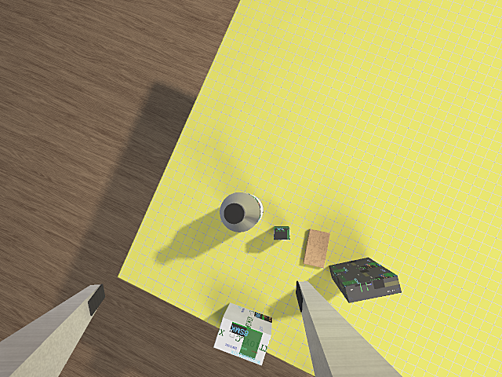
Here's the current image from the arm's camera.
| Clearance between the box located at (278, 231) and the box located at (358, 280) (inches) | 3.8 |
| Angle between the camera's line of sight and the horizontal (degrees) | 84 |
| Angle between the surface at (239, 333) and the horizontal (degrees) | 0 |
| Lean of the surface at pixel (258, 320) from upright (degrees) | 0 |
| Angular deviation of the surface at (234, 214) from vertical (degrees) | 90 |
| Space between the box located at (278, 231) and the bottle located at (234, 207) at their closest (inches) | 1.2 |
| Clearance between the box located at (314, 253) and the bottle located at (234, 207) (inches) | 3.8 |
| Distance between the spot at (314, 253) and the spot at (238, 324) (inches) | 7.6 |
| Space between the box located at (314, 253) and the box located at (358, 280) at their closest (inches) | 0.4 |
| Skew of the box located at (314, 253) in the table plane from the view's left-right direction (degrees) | 79 |
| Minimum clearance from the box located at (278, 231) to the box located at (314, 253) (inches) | 1.5 |
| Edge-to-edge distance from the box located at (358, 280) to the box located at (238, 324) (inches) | 5.7 |
